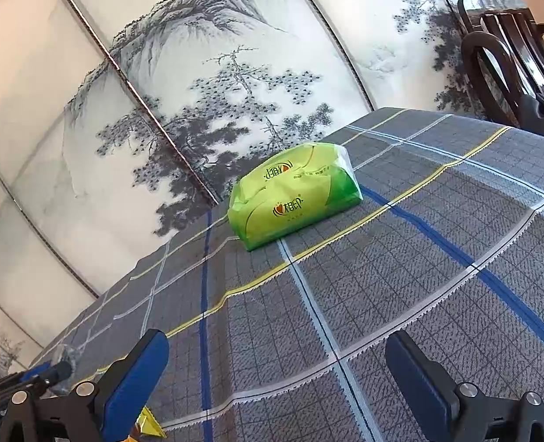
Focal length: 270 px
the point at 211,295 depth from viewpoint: 272 millimeters
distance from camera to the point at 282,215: 265 millimeters
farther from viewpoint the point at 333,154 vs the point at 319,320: the point at 333,154
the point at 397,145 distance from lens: 323 millimeters
